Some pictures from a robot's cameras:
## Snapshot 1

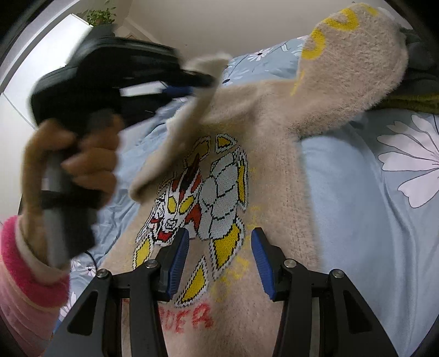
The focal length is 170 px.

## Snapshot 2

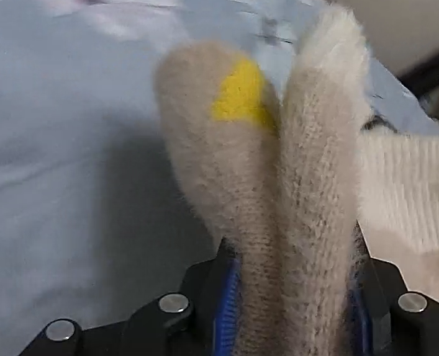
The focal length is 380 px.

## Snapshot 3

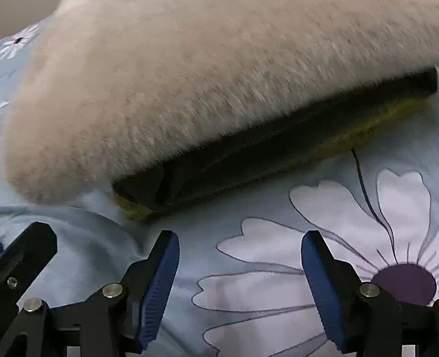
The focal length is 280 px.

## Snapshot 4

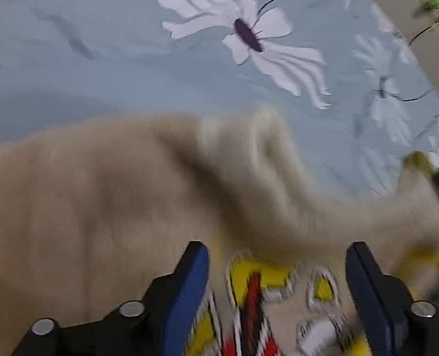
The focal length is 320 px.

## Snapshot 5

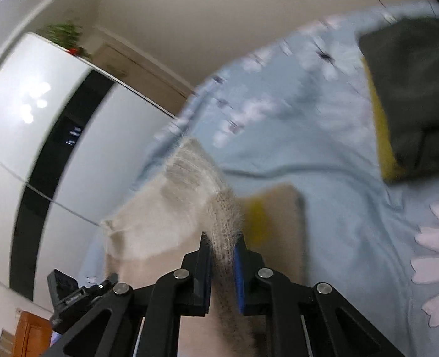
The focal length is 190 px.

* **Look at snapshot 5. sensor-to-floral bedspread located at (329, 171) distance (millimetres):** 196
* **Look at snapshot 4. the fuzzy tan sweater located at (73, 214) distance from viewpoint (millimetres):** 145
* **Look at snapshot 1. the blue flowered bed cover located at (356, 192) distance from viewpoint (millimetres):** 106
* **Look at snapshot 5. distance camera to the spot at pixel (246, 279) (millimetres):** 79
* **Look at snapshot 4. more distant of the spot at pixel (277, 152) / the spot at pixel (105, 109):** spot at pixel (105, 109)
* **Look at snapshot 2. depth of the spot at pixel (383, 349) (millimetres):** 69
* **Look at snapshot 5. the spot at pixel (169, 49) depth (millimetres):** 2172
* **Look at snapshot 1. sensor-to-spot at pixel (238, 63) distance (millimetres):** 700
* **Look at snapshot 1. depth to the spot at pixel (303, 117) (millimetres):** 153
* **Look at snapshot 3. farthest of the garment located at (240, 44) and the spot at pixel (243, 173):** spot at pixel (243, 173)
